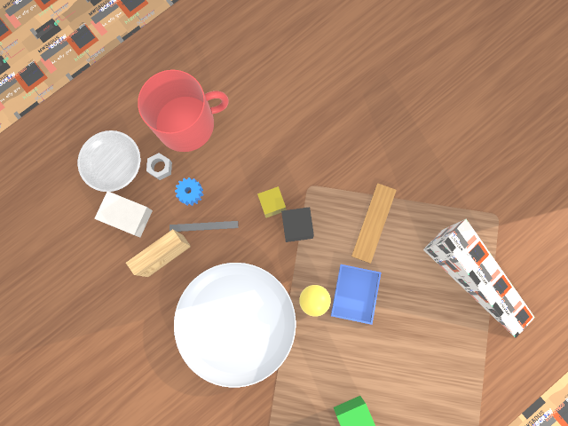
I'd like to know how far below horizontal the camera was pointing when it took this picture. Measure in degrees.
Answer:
About 80°
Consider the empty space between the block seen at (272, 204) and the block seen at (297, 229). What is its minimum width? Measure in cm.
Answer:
About 0.4 centimetres
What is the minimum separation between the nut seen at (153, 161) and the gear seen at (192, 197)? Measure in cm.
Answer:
About 2.2 centimetres
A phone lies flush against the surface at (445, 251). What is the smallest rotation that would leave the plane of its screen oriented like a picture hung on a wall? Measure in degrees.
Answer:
About 1°
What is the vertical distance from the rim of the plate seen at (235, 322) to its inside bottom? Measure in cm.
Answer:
About 1.9 centimetres
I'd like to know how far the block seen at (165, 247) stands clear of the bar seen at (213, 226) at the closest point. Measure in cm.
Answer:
About 0.6 centimetres
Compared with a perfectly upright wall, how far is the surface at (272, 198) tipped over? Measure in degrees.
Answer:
About 90°
